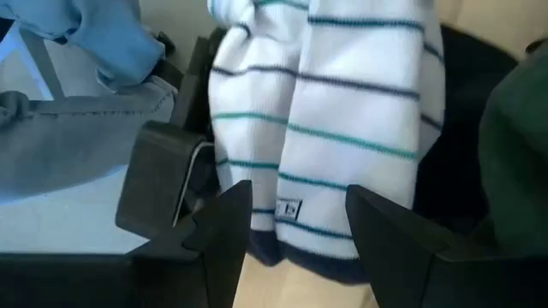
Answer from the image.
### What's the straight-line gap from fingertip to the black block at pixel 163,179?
52 millimeters

